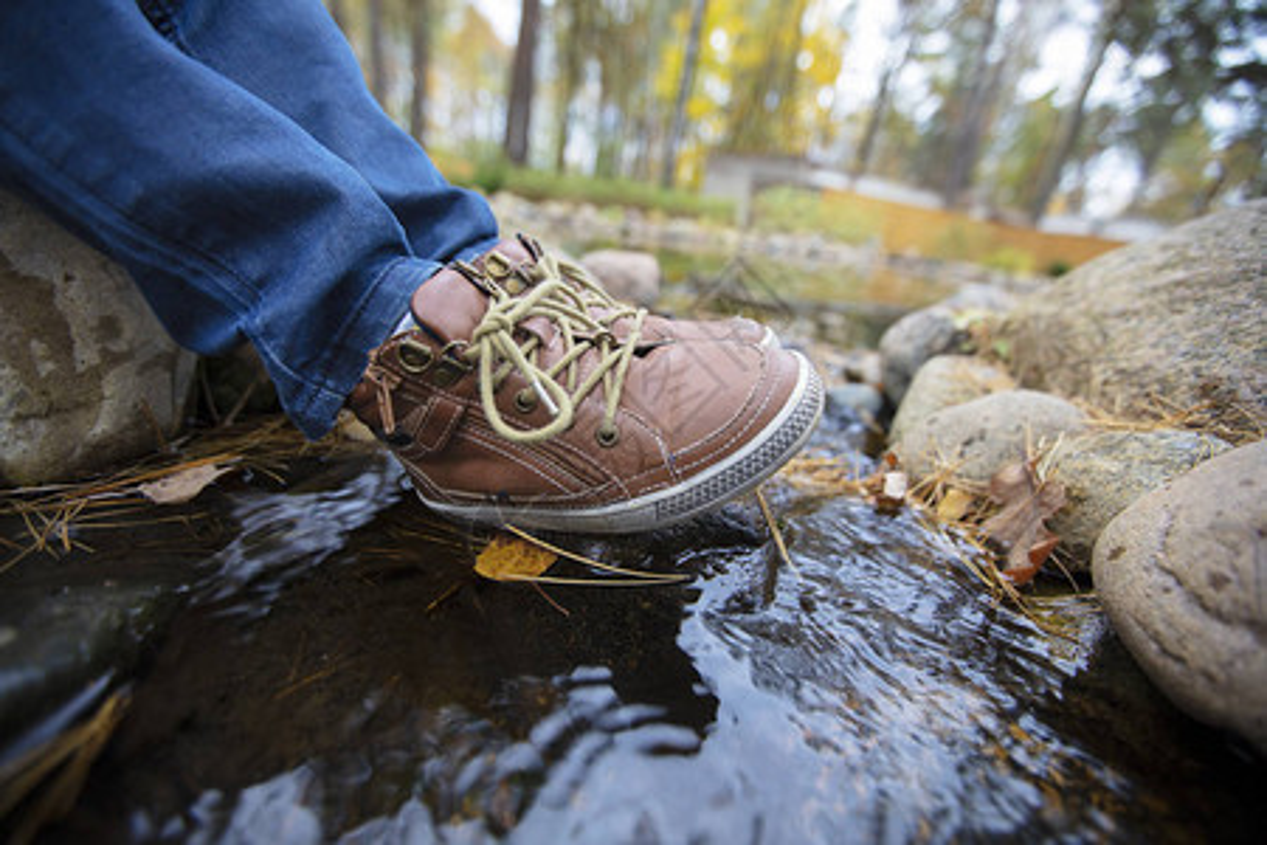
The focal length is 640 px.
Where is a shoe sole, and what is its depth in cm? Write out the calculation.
Position in the image: (679, 494)
Opposite edges: (454, 519), (820, 415)
Apparent size = √((820 − 454)² + (519 − 415)²) = 380 px
True size ≈ 17.1 cm
Depth = focal length × true size / apparent size = 640 × 17.1 / 380 = 28.8 cm
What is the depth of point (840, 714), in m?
0.232
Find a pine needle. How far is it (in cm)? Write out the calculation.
Position in the image: (592, 561)
Opposite edges: (505, 528), (688, 578)
Apparent size = √((688 − 505)² + (578 − 528)²) = 190 px
True size ≈ 8.6 cm
Depth = focal length × true size / apparent size = 640 × 8.6 / 190 = 29.0 cm
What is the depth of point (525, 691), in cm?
23.1
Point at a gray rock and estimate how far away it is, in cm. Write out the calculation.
Position in the image: (984, 435)
Opposite edges: (899, 457), (1076, 409)
Apparent size = √((1076 − 899)² + (457 − 409)²) = 183 px
True size ≈ 11.4 cm
Depth = focal length × true size / apparent size = 640 × 11.4 / 183 = 39.9 cm
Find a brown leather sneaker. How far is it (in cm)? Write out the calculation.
Position in the image: (575, 401)
Opposite edges: (367, 378), (812, 429)
Apparent size = √((812 − 367)² + (429 − 378)²) = 448 px
True size ≈ 20.3 cm
Depth = focal length × true size / apparent size = 640 × 20.3 / 448 = 29.0 cm
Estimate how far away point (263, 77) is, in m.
0.327
